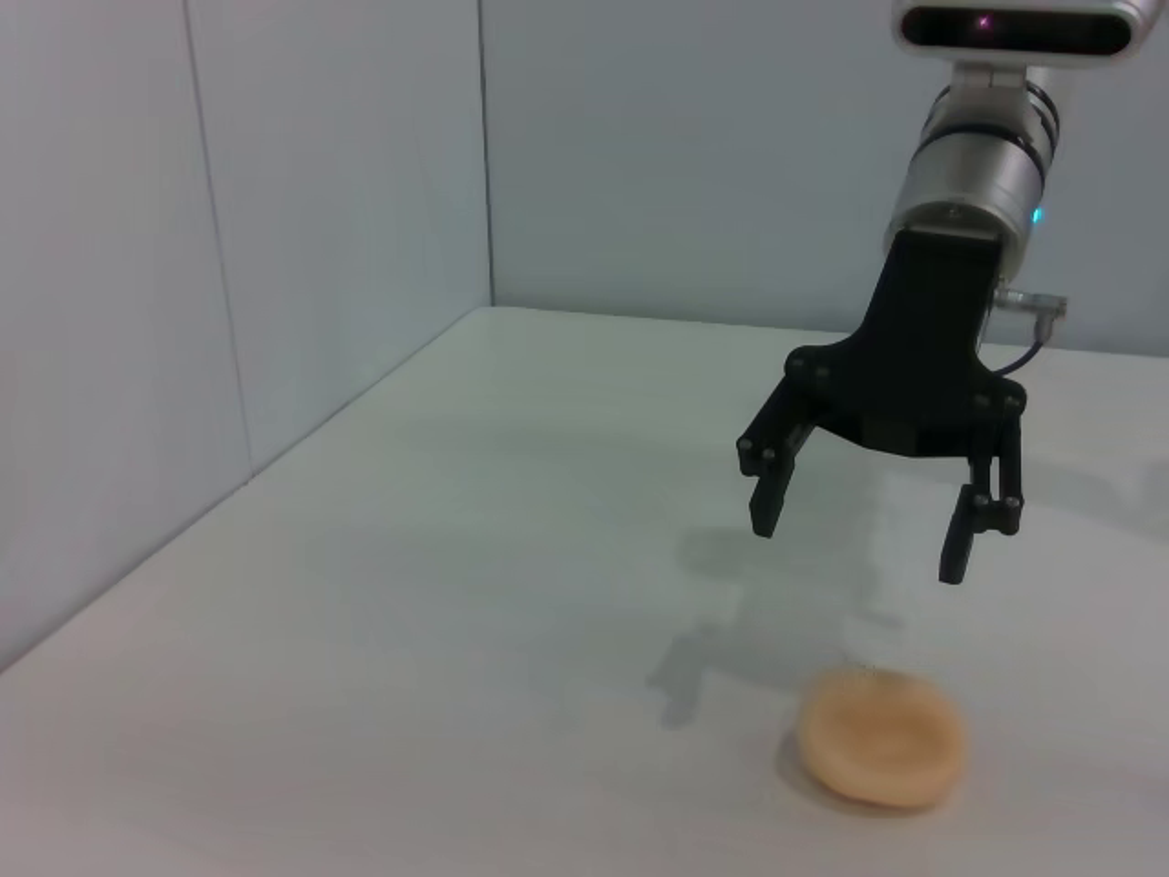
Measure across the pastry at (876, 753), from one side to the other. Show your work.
Actual size ≈ 5.5 cm
Edge pixels: (864, 805), (898, 670)
Size in pixels = √((898 − 864)² + (805 − 670)²) = 139 px
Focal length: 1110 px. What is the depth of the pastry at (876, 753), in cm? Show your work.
Depth = focal length × actual size ÷ size in pixels = 1110 × 5.5 ÷ 139 = 43.9 cm
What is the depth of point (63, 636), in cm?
52.0
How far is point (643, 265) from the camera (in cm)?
93.5
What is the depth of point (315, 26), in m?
0.672
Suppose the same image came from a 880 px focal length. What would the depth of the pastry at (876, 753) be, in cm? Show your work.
Depth = focal length × actual size ÷ size in pixels = 880 × 5.5 ÷ 139 = 34.8 cm
